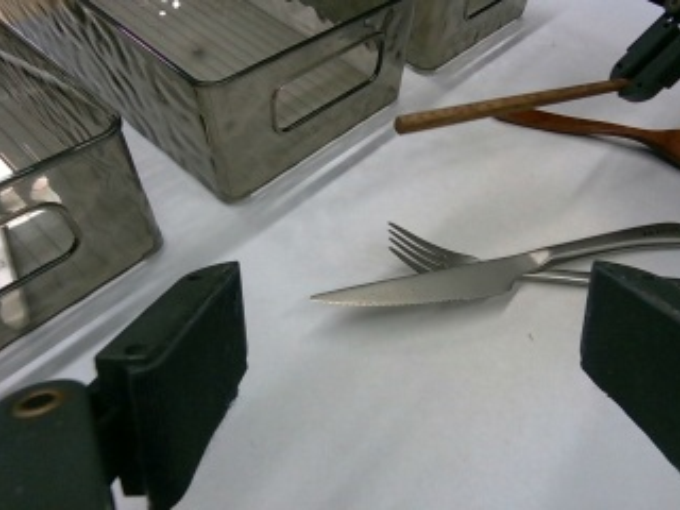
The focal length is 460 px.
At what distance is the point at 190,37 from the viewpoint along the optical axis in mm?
348

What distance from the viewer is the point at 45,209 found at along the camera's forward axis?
17.8cm

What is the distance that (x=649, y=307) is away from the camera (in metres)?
0.075

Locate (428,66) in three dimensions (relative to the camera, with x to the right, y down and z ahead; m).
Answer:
(0.066, -0.139, 0.337)

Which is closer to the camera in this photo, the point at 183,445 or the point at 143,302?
the point at 183,445

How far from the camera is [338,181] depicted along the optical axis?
27.3 centimetres

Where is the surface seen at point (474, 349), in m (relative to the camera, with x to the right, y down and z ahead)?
(0.064, 0.045, 0.215)

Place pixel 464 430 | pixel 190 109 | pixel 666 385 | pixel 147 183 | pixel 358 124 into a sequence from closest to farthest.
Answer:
pixel 666 385
pixel 464 430
pixel 190 109
pixel 147 183
pixel 358 124

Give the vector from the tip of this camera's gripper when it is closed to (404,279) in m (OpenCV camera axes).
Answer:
(0.012, 0.004, 0.106)

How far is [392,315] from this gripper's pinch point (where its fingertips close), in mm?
114

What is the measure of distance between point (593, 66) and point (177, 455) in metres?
0.418

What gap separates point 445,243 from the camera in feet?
0.822

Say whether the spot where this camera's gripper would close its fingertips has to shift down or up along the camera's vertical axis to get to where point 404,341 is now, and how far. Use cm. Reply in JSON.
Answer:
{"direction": "down", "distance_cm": 3.3}

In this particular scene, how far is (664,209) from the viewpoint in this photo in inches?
10.79

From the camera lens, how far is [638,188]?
11.20 inches

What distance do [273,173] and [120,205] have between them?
87 mm

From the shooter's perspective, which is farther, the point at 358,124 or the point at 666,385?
the point at 358,124

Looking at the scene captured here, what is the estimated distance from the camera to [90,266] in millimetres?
211

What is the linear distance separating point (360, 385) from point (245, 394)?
4.9 cm

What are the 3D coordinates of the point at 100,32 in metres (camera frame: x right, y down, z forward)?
(-0.119, -0.111, 0.240)

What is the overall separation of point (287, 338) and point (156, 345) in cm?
14.7

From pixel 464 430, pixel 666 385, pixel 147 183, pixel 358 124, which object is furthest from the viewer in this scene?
pixel 358 124

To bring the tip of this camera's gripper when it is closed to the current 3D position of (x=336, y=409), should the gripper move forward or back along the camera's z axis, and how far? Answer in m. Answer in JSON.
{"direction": "forward", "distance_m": 0.085}

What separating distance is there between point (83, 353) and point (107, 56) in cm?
15.5

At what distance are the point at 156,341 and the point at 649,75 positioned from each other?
0.277 metres

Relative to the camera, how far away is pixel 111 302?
0.222m
